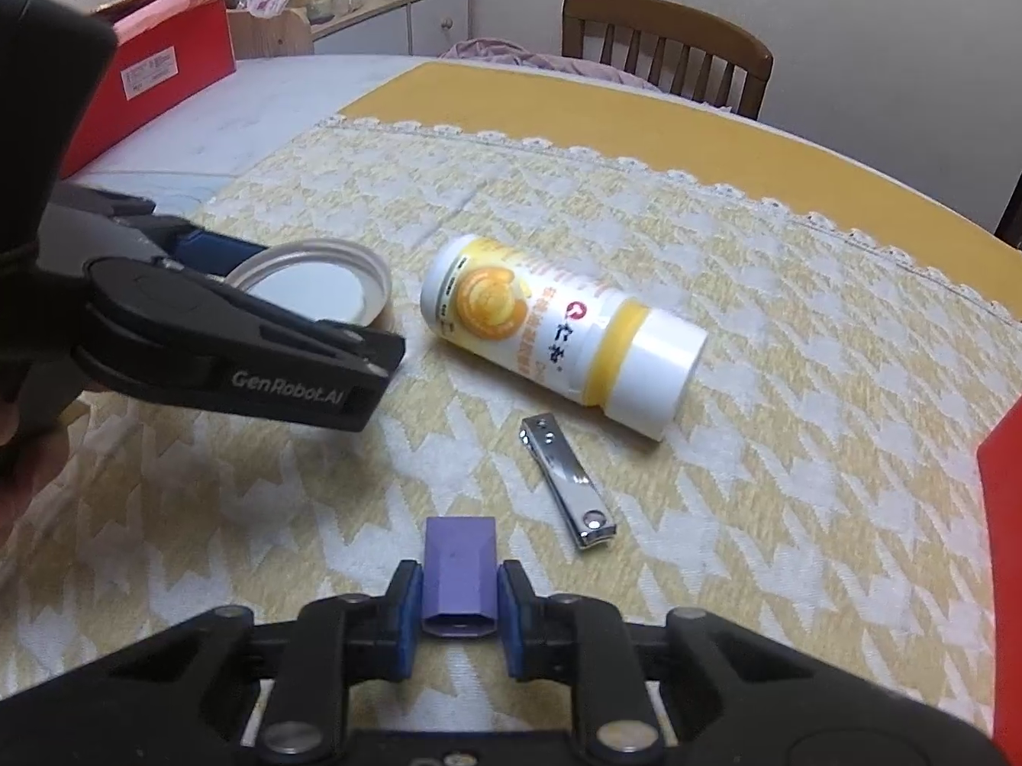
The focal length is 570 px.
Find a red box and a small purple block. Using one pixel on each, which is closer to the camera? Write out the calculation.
Red box: pixel (191, 43), depth ~ 47.3 cm
Small purple block: pixel (459, 545), depth ~ 15.0 cm
Depths: 15.0 < 47.3
Closer to the camera: small purple block
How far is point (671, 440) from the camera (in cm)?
21.2
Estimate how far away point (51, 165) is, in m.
0.079
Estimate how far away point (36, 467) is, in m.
0.139
